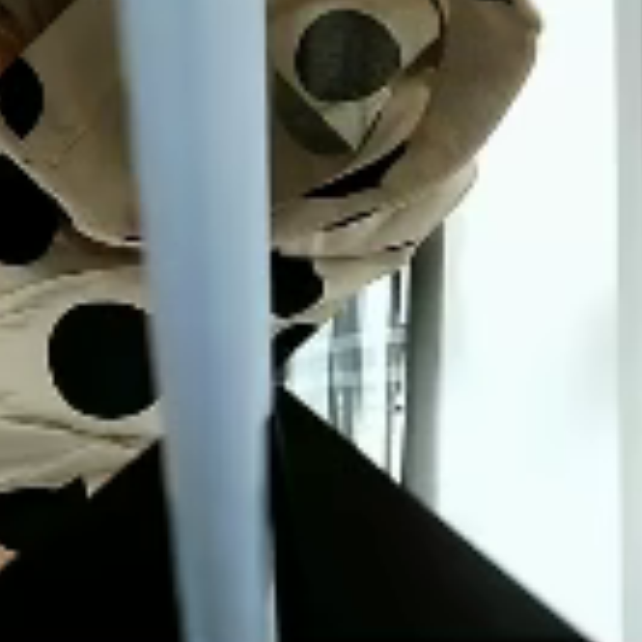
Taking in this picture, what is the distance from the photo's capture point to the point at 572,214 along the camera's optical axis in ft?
1.111

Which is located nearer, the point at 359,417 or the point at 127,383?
the point at 127,383

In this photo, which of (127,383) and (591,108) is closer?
(127,383)

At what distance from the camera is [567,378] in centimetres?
33.3

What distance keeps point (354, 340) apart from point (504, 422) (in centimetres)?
4.8

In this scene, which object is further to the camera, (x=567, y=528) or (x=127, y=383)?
(x=567, y=528)

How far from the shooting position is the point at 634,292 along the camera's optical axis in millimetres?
343

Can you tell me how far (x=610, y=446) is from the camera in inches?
13.25

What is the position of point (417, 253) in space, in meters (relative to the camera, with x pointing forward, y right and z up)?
(0.324, 0.027, 0.019)

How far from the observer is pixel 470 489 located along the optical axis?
1.045 ft

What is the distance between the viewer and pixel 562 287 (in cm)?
33.6

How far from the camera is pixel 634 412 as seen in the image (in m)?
0.340

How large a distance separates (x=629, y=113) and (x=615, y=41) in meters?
0.023

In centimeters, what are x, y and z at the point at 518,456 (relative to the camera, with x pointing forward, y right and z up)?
(32.5, 5.4, -3.7)

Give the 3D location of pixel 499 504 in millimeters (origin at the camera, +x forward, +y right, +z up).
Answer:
(321, 48, -49)

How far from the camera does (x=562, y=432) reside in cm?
33.1

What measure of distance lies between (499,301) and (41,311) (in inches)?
5.99

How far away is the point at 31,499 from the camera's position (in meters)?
0.239

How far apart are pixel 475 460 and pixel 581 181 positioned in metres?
0.088

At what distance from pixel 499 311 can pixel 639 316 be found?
0.044 metres
